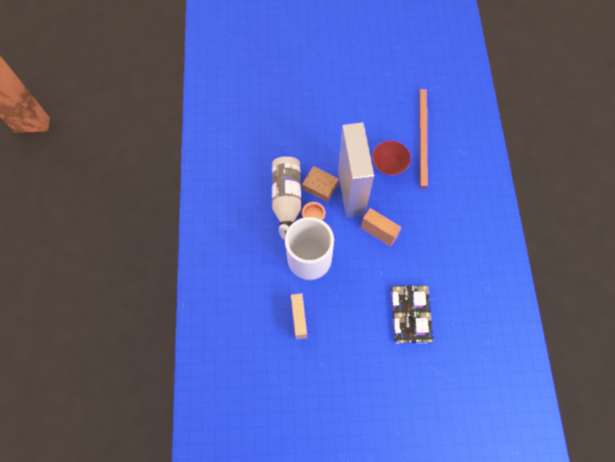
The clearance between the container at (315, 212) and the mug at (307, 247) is 25 mm.
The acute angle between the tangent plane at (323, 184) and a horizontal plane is 0°.
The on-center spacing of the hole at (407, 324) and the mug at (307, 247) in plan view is 236 mm.
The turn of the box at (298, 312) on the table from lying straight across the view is 83°.
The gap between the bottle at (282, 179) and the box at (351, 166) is 83 mm.
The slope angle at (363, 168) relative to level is 0°.
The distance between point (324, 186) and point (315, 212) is 58 mm.
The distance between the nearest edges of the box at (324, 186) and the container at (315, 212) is 19 mm.
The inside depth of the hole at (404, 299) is 5 mm.
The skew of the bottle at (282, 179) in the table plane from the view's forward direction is 1°.
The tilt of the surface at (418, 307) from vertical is 90°.
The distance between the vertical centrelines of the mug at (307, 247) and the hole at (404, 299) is 208 mm.
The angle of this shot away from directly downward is 21°.
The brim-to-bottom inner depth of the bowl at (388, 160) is 33 mm.
